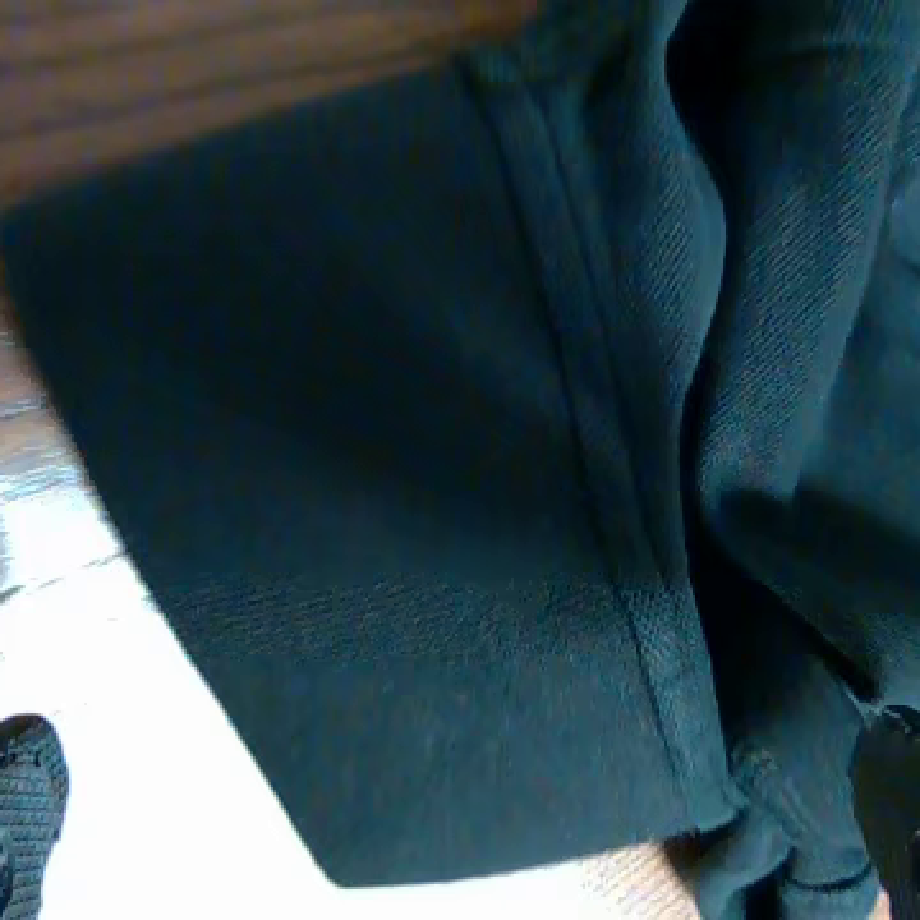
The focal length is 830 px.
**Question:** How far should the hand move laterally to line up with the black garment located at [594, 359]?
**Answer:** 0.7 inches to the right.

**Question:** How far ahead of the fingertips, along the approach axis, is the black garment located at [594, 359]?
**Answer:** Roughly 1.3 inches.

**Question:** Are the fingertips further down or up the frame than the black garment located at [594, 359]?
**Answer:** Down.

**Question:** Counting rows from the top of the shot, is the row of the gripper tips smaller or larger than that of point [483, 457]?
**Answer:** Larger.

